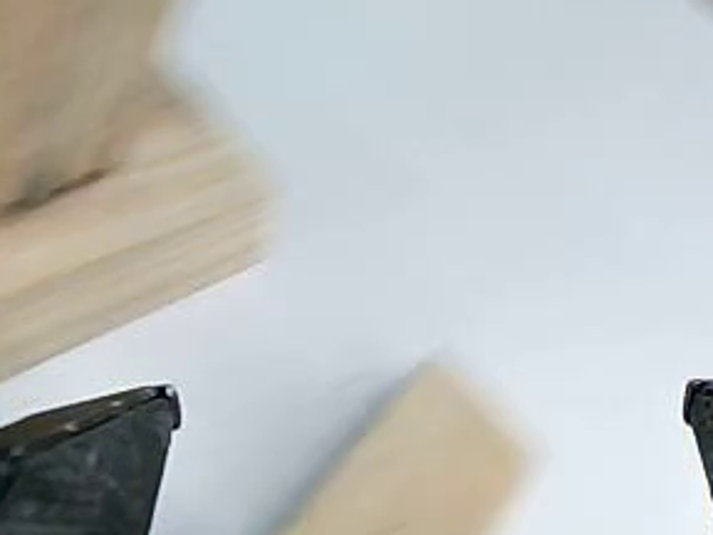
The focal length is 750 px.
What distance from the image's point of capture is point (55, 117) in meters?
0.143

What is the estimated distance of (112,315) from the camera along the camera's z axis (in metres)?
0.173

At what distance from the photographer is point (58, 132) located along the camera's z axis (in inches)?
5.79

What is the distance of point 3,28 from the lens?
4.73 inches

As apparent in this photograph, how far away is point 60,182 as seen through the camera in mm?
160

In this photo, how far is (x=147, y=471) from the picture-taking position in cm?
9.5

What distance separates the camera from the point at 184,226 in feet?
0.556

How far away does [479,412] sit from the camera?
0.161 meters

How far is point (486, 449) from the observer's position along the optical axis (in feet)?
0.511
